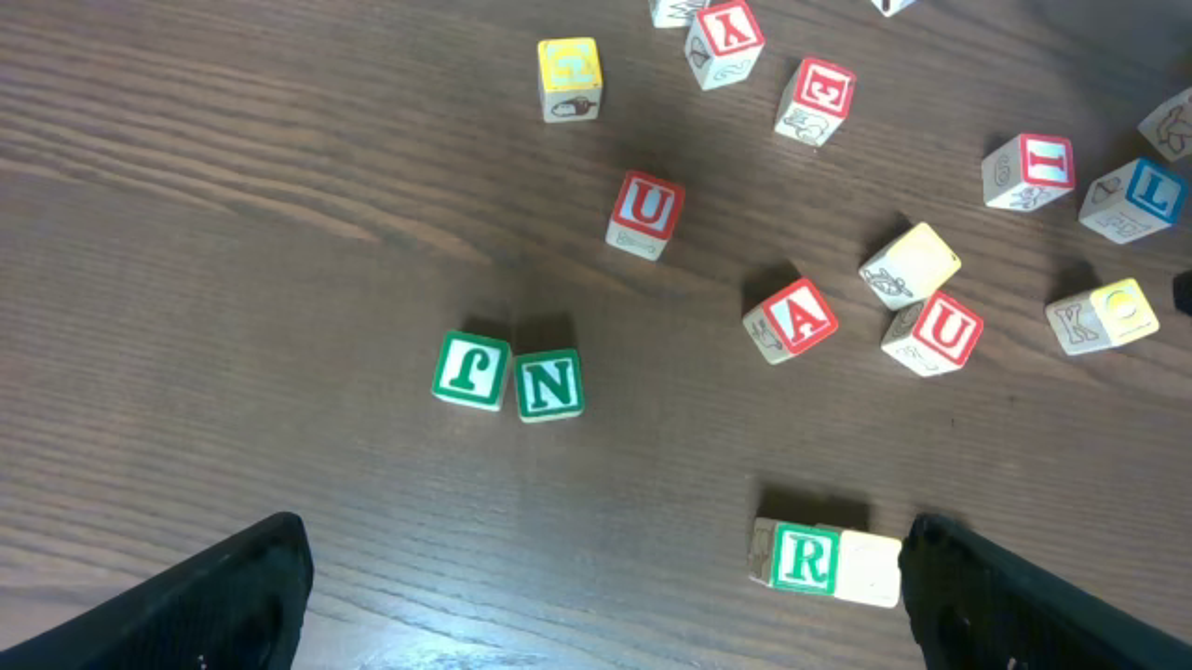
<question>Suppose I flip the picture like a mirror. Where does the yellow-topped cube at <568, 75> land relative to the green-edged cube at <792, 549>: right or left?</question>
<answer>Right</answer>
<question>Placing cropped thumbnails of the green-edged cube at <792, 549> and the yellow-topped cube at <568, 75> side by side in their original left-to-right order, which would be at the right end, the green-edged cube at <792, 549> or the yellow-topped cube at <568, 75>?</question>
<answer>The green-edged cube</answer>
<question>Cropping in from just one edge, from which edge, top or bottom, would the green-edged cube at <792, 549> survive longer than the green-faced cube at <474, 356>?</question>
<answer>Top</answer>
